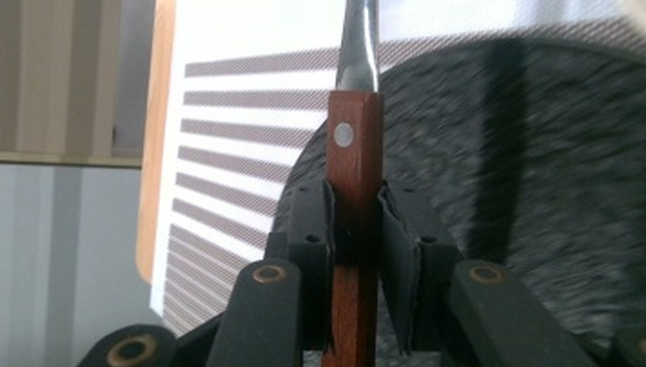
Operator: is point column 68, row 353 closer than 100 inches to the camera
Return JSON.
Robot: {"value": true}
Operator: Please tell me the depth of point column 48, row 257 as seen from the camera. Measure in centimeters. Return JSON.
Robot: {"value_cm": 115.6}
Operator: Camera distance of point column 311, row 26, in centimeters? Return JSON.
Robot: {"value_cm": 23.0}
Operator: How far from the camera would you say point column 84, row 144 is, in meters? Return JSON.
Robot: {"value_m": 1.198}
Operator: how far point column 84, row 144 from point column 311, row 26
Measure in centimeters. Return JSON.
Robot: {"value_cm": 121.5}
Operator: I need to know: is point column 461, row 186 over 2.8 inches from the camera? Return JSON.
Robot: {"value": true}
